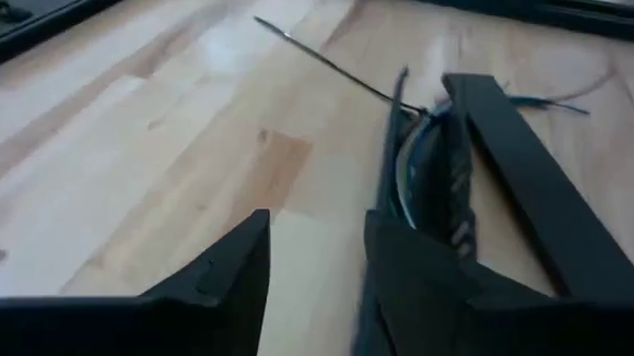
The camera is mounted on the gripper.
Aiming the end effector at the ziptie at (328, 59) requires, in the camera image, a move up.
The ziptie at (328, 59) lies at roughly 39.3 cm from the camera.
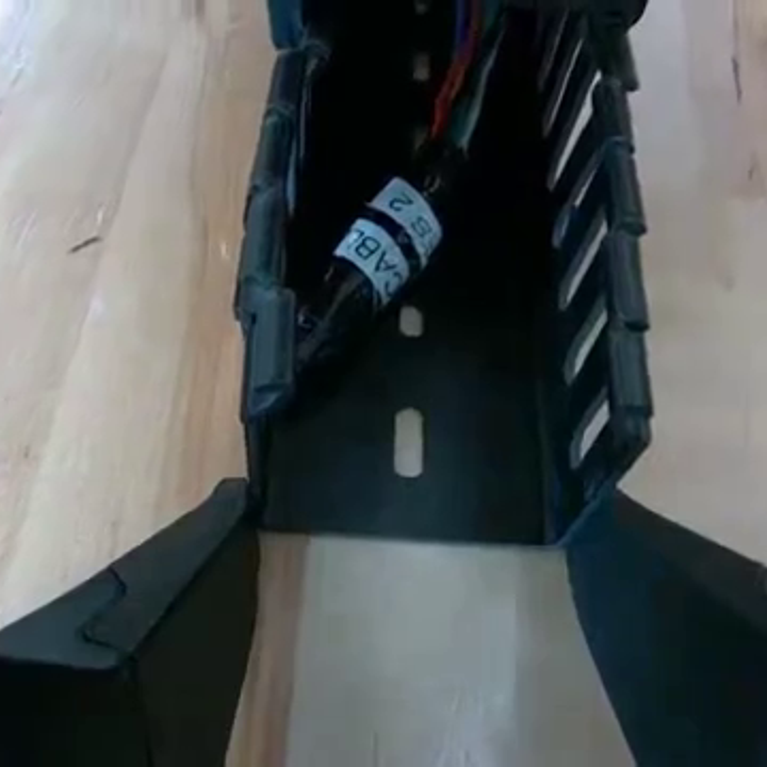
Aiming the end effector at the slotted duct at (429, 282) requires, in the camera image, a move up.
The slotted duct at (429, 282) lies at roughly 12.7 cm from the camera.
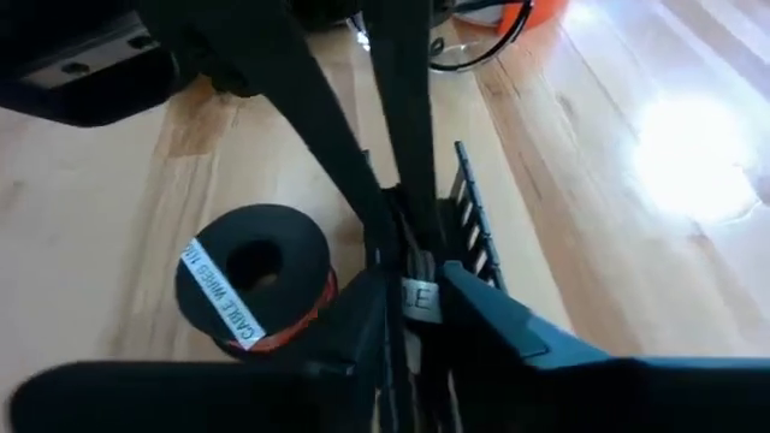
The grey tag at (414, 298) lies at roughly 10.2 cm from the camera.
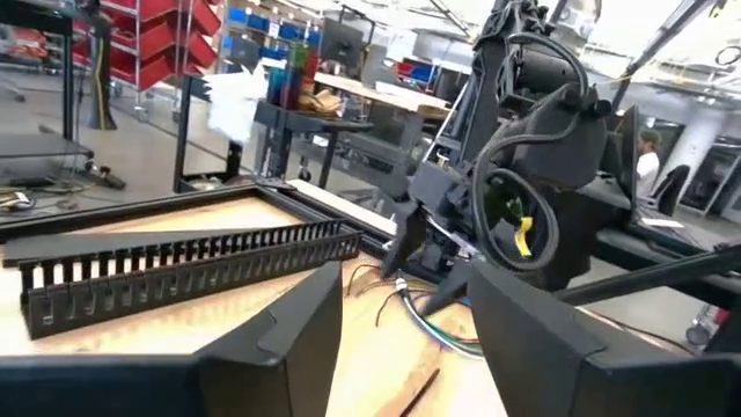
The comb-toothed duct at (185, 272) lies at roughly 38.9 cm from the camera.
